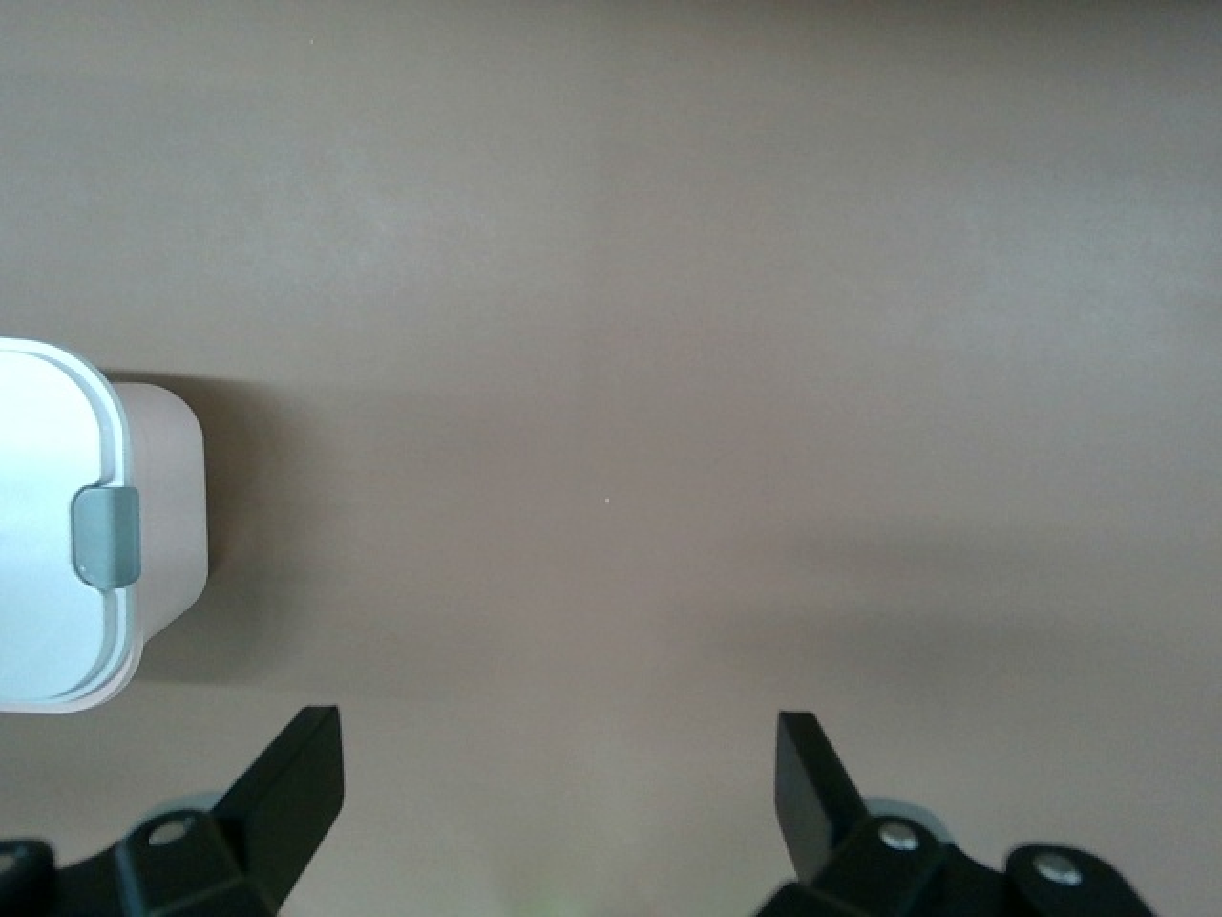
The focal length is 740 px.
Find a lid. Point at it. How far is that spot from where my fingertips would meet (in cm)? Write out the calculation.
Where the fingertips would meet: at (567, 730), depth ≈ 16.4 cm
Lid: at (69, 501), depth ≈ 46.1 cm
Forward = object depth - fingertip depth = 46.1 - 16.4 = 29.7 cm
Right of the fingertips ≈ -33.3 cm
Down from the fingertips ≈ -3.5 cm
Distance = sqrt(forward^2 + right^2 + down^2) = sqrt(29.7^2 + (-33.3)^2 + (-3.5)^2) = 44.8 cm
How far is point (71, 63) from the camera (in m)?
0.56
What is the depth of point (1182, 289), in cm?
57.6
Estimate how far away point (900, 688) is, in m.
0.63
